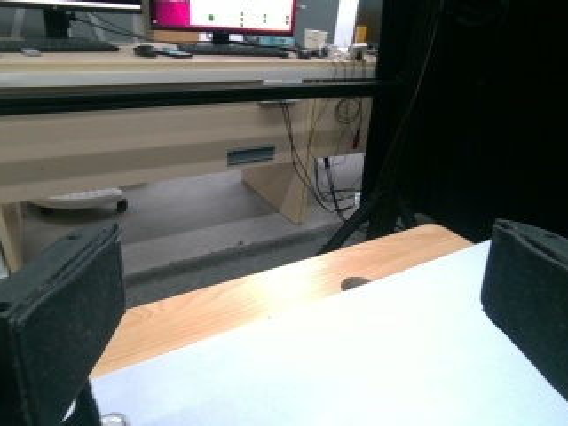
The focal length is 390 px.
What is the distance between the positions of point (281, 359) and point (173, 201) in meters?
1.691

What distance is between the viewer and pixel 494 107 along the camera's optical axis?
137.1 cm

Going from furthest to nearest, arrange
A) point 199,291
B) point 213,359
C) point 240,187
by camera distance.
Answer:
point 240,187
point 199,291
point 213,359

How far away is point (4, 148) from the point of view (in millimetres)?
1095

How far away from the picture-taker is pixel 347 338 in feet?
1.308

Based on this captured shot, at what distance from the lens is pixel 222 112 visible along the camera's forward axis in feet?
4.650

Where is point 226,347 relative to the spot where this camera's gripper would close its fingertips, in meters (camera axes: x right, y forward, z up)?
(-0.060, 0.258, -0.123)

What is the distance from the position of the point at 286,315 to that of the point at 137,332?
0.524 ft

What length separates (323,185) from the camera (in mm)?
1958

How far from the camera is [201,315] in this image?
43.0cm

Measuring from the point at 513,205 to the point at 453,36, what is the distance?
0.613m

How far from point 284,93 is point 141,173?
23.85 inches

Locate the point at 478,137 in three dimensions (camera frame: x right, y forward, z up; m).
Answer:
(0.708, 1.445, 0.276)

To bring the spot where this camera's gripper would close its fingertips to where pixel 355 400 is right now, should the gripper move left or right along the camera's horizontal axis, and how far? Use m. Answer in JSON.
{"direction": "right", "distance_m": 0.059}

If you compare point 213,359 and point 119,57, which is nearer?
point 213,359

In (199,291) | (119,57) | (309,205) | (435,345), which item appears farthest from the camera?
(309,205)

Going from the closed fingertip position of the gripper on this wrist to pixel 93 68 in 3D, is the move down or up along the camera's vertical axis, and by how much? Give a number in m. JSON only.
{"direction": "up", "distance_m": 0.439}

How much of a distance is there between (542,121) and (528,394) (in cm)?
114.0

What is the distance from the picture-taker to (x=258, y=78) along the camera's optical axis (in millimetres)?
1402

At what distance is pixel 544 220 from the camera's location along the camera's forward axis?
1277 millimetres

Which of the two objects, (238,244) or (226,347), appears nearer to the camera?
(226,347)

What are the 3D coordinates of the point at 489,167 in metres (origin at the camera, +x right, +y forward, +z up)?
(0.736, 1.425, 0.163)

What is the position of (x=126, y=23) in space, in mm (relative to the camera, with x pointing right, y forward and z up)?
(-704, 1671, 846)

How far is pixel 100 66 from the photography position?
1124 millimetres

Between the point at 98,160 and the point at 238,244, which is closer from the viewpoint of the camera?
the point at 98,160

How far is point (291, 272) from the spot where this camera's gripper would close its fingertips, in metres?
0.413

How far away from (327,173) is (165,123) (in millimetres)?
853
